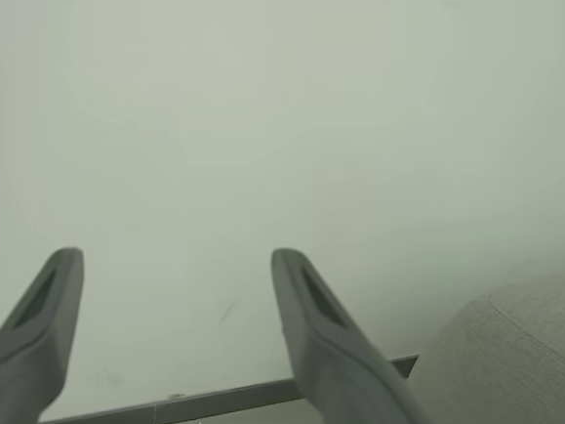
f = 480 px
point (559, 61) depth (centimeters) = 76.9
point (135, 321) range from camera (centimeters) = 62.6
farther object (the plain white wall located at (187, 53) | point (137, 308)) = point (137, 308)
